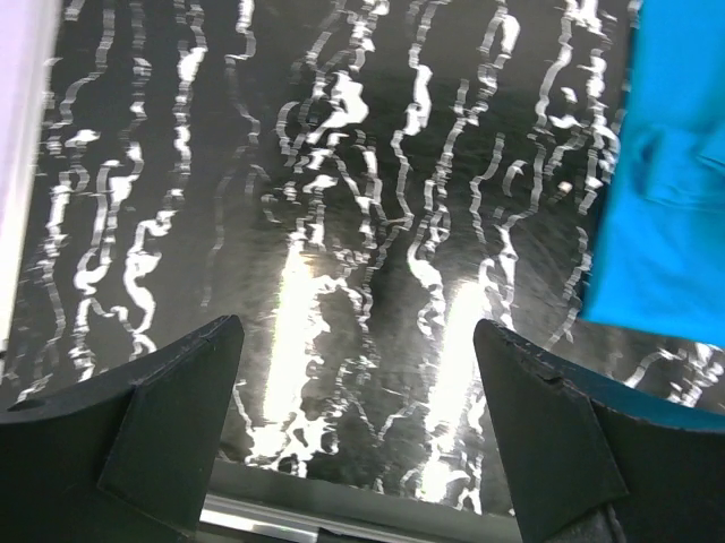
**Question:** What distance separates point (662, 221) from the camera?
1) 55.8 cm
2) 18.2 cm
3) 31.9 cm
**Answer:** 3)

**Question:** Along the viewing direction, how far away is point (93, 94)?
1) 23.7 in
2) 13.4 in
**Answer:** 2)

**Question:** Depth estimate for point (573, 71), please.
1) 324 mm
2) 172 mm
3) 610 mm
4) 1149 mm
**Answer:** 1)

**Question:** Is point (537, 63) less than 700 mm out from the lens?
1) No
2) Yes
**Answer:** 2)

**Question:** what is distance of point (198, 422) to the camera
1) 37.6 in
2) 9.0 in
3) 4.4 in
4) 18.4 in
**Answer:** 3)

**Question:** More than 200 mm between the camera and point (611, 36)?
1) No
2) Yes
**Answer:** 2)

